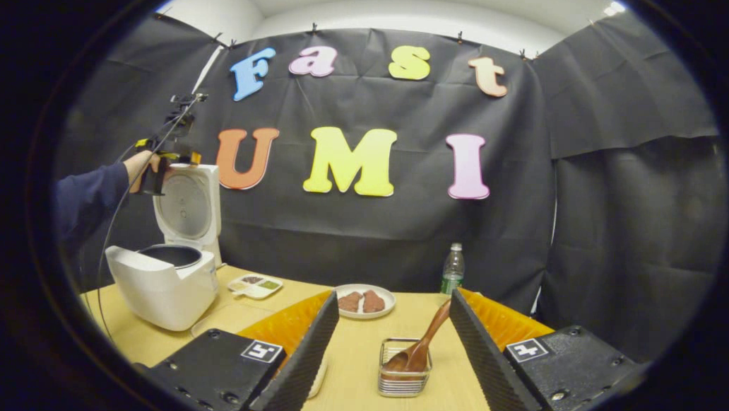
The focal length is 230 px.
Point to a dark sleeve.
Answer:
(86, 197)

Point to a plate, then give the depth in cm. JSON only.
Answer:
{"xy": [364, 301], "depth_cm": 62.4}

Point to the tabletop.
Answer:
(357, 392)

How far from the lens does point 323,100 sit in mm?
898

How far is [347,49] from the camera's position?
904 mm

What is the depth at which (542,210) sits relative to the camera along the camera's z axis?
77.7 cm

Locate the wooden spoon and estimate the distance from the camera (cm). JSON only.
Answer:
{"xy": [420, 348], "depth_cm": 27.6}

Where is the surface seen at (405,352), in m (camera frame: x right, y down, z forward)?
(0.058, 0.272, 0.289)

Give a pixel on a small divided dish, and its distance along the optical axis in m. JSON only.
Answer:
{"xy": [256, 286], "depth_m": 0.637}

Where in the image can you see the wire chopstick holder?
(403, 378)

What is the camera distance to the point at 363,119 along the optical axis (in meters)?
0.90

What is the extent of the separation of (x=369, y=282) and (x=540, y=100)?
1.32 metres

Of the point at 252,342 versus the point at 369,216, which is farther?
the point at 369,216

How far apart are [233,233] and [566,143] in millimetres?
1538

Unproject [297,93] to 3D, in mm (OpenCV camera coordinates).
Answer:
(-324, -579, 893)

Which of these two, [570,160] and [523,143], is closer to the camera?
[570,160]

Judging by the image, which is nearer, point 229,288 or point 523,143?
point 229,288

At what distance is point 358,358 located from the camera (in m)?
0.36

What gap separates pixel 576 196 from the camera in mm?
619

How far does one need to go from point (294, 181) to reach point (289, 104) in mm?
410

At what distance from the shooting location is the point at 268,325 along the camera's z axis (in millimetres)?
97

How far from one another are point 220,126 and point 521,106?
57.93 inches

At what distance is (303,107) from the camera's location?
34.99 inches
